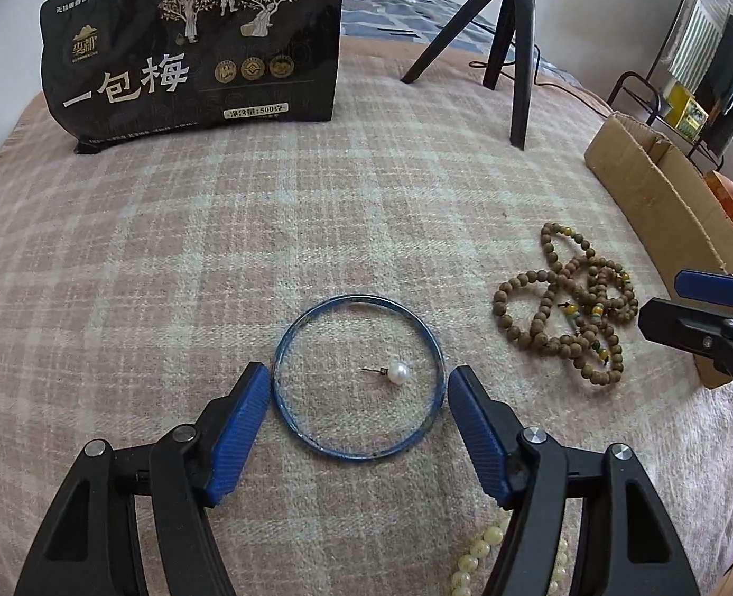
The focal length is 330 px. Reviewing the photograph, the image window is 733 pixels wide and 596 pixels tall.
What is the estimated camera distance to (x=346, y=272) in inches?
5.99

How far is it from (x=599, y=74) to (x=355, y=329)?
91.16 inches

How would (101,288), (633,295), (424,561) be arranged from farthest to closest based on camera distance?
1. (633,295)
2. (101,288)
3. (424,561)

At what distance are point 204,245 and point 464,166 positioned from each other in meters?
0.174

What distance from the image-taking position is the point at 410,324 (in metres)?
0.143

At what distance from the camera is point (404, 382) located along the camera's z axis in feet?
0.426

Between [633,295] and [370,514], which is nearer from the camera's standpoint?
[370,514]

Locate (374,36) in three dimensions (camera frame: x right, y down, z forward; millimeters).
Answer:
(18, -421, 404)

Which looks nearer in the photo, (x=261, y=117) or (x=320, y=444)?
(x=320, y=444)

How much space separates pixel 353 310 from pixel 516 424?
85mm

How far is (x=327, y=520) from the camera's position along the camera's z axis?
100 millimetres

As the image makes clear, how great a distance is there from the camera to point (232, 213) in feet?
0.526

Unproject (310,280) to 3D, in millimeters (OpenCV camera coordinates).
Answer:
(-26, -8, 148)

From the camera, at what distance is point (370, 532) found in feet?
0.325

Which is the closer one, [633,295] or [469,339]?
[469,339]

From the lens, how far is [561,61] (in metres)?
1.252

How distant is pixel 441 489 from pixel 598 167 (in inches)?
12.08

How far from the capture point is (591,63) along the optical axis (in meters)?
1.216

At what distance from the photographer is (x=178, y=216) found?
0.508 ft

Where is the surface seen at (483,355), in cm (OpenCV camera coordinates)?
(5.3, 2.6, 14.0)

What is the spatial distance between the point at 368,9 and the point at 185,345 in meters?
0.816

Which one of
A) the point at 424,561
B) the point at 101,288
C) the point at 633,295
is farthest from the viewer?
the point at 633,295

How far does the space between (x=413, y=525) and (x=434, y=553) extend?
16 mm
